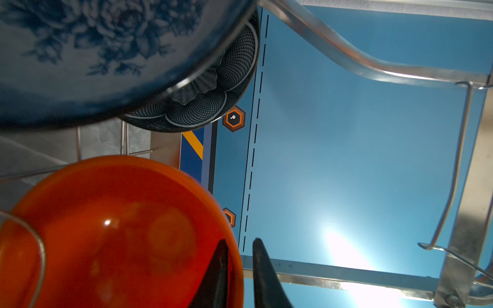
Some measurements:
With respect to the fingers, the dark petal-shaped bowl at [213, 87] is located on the left.
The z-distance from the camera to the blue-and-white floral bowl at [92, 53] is 7.0 centimeters.
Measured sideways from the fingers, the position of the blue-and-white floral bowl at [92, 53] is 6.1 centimeters left.
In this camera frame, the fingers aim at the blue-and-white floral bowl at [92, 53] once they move up.
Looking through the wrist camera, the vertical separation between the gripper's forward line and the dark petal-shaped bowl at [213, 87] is 6.7 centimeters up.
